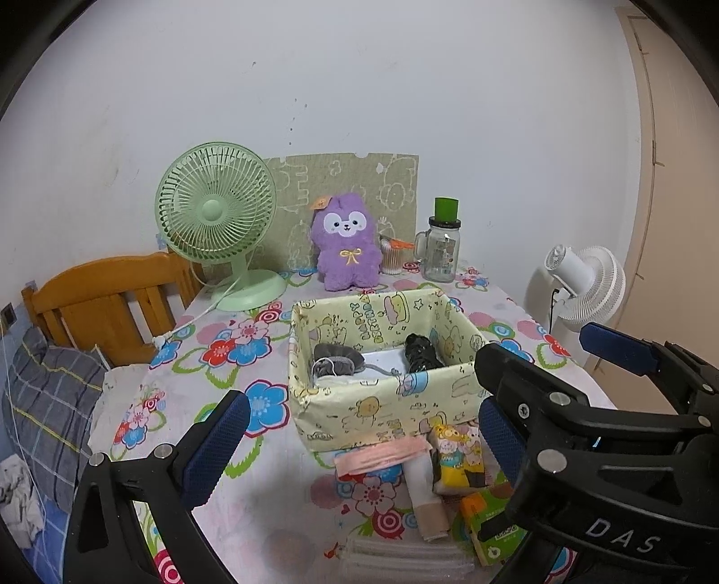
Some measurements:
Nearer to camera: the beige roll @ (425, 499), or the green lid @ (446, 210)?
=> the beige roll
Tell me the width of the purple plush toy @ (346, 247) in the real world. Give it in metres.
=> 0.13 metres
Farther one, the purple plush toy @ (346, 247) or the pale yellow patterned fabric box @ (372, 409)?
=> the purple plush toy
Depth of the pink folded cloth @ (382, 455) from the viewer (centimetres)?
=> 23 centimetres
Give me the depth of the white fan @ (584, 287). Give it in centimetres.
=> 62 centimetres
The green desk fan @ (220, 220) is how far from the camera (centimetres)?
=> 38 centimetres
